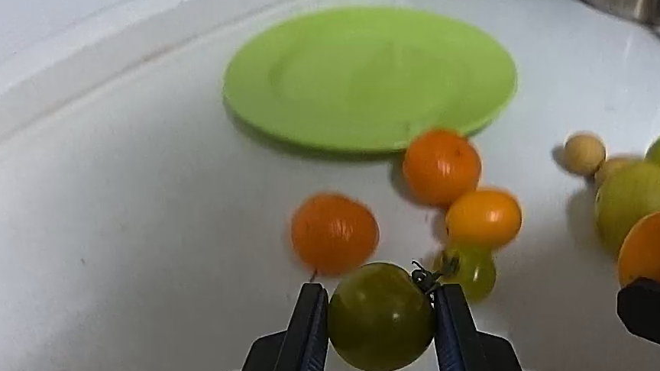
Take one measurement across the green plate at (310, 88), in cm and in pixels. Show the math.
True size ≈ 21.6 cm
Opposite edges: (222, 78), (518, 84)
Size in pixels = √((518 − 222)² + (84 − 78)²) = 296 px
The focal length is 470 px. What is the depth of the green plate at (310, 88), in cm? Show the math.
Distance = focal length × true size / size in pixels = 470 × 21.6 / 296 = 34.3 cm
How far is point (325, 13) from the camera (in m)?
0.42
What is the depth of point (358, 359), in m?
0.11
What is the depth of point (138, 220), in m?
0.25
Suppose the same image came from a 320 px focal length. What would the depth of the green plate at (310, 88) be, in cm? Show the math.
Distance = focal length × true size / size in pixels = 320 × 21.6 / 296 = 23.4 cm
